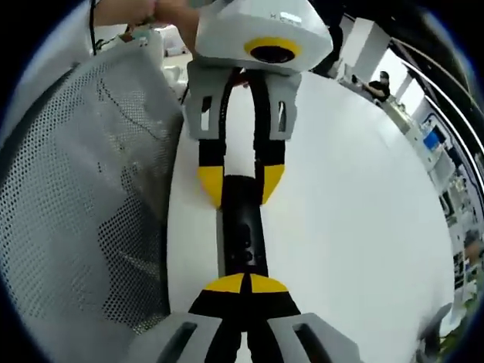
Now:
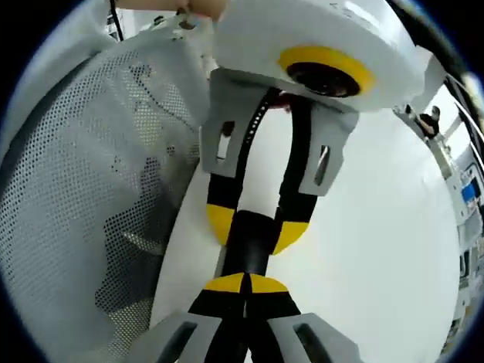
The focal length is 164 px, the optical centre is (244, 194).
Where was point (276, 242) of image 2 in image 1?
[263, 192]
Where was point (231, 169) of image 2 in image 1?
[214, 132]
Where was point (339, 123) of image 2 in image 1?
[287, 83]
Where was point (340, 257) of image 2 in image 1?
[320, 200]
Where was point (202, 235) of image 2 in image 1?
[197, 208]
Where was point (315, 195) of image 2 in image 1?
[283, 140]
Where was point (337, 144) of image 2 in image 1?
[289, 99]
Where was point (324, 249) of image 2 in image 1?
[305, 196]
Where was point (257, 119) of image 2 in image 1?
[228, 91]
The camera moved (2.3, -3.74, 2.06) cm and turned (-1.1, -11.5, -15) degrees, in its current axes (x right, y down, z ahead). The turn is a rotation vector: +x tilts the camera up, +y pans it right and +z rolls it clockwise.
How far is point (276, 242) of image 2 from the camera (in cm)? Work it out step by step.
Same point in image 1: (263, 192)
Lens distortion: small
Without the rotation = (263, 192) rotated by (1.1, 11.5, 15) degrees = (298, 198)
Disparity in y = 198 − 242 = -44 px
Pixels from centre = 198 − 194 = 4 px
Depth = (focal length × move down − pixels from centre × move ahead) ÷ disparity = (164 × (-3.74) − 4 × 2.06) ÷ (-44) = (-613.36 − 8.24) ÷ (-44) = -621.6 ÷ (-44) = 14.1 cm
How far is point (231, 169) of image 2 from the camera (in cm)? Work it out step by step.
Same point in image 1: (214, 132)
Lens distortion: small
Without the rotation = (214, 132) rotated by (1.1, 11.5, 15) degrees = (264, 127)
Disparity in y = 127 − 169 = -42 px
Pixels from centre = 127 − 194 = -67 px
Depth = (focal length × move down − pixels from centre × move ahead) ÷ disparity = (164 × (-3.74) − (-67) × 2.06) ÷ (-42) = (-613.36 − (-138.02)) ÷ (-42) = -475.34 ÷ (-42) = 11.3 cm
